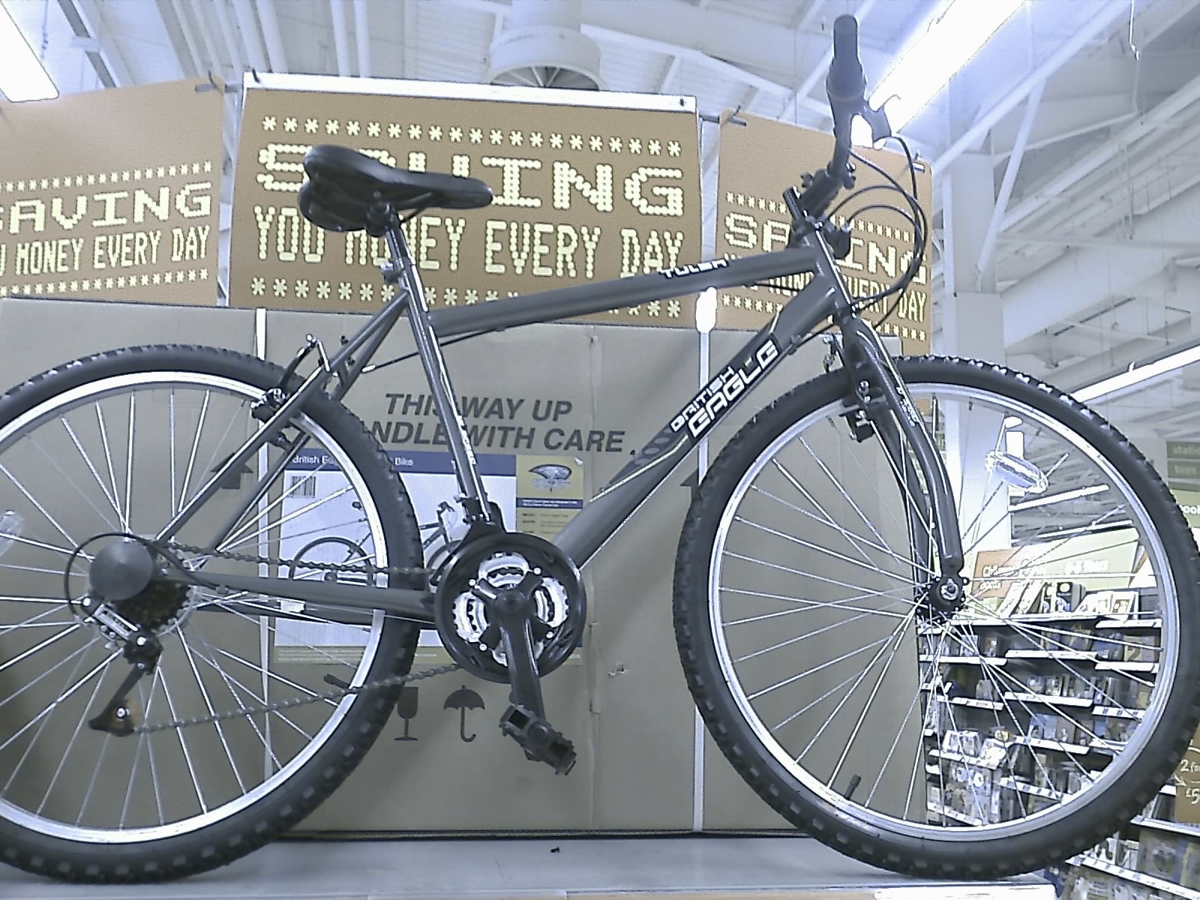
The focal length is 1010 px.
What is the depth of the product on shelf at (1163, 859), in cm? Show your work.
Edges: (1141, 832), (1190, 842)
Actual span ≈ 17.7 cm
Span in pixels = √((1190 − 1141)² + (842 − 832)²) = 50 px
Depth = focal length × actual span / span in pixels = 1010 × 17.7 / 50 = 357.5 cm
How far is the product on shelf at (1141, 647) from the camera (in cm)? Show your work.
Edges: (1123, 648), (1159, 648)
Actual span ≈ 12.1 cm
Span in pixels = 1159 − 1123 = 36 px
Depth = focal length × actual span / span in pixels = 1010 × 12.1 / 36 = 339.5 cm
